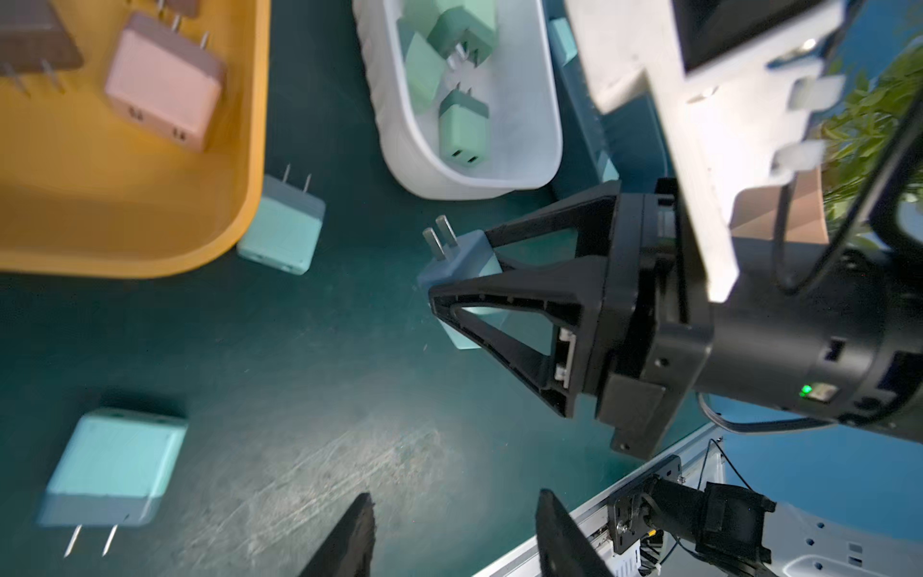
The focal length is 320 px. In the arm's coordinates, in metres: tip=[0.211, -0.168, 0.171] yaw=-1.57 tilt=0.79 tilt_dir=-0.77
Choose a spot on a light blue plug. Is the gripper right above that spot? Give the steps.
Light blue plug: pixel (277, 243)
Where the gripper would land: (324, 398)
Gap right in the picture ≈ -0.036 m
Gap up in the picture ≈ 0.092 m
Picture right, in the arm's axes = (cos(yaw), sin(yaw)) = (cos(-1.57), sin(-1.57)) = (0.001, -1.000)
Picture up, in the arm's axes = (-sin(yaw), cos(yaw)) = (1.000, 0.001)
Move = gap right * picture right + gap up * picture up = -0.036 * (0.001, -1.000) + 0.092 * (1.000, 0.001) = (0.092, 0.036) m
Goal = tip + move = (0.211, -0.168) + (0.092, 0.036) = (0.303, -0.132) m
Distance to move = sqrt(0.092^2 + 0.036^2) = 0.099 m
Lined up (within 0.02 m)? 0.099 >= 0.02, so no
